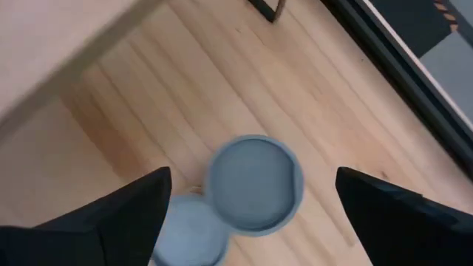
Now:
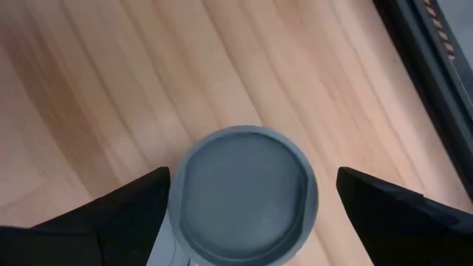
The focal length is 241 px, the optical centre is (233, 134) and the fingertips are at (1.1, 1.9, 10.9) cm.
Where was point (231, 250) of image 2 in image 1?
[248, 222]
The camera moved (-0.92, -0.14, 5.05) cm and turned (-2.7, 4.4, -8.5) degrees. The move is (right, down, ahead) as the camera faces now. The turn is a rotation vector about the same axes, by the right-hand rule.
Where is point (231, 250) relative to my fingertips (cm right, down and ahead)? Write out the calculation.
In image 1: (248, 222)
Lens distortion: small
With the camera's turn undone = (248, 222) rotated by (2.7, -4.4, 8.5) degrees = (217, 209)
Parallax in y = 209 - 250 = -41 px
Pixels from centre = 209 - 134 = 75 px
Depth = (focal length * move down - pixels from centre * move ahead) / parallax = (241 * (-0.14) - 75 * 5.05) / (-41) = (-33.74 - 378.75) / (-41) = -412.49 / (-41) = 10.1 cm
Right of the camera = (x - centre x) * depth / focal length = (231 - 233) * 10.1 / 241 = -0.1 cm
Down from the camera = (y - centre y) * depth / focal length = (250 - 134) * 10.1 / 241 = 4.9 cm
Offset = (right, down, depth) - fingertips = (-0.1, 4.9, 10.1) - (1.1, 1.9, 10.9) = (-1.2, 3.0, -0.8) cm
If I closed now, would that point be between the fingertips? no
